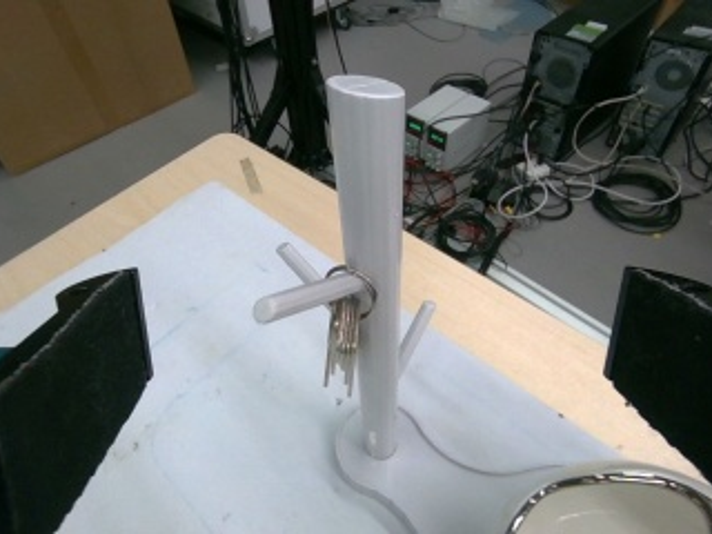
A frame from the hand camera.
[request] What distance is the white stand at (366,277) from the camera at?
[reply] 16.4 cm
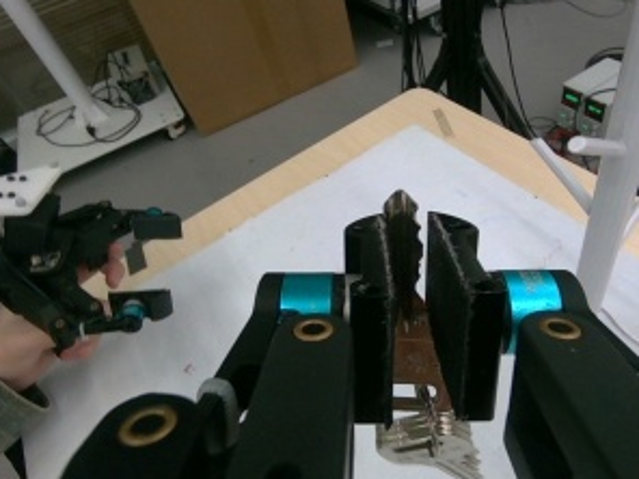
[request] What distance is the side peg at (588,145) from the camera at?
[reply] 19.3 cm
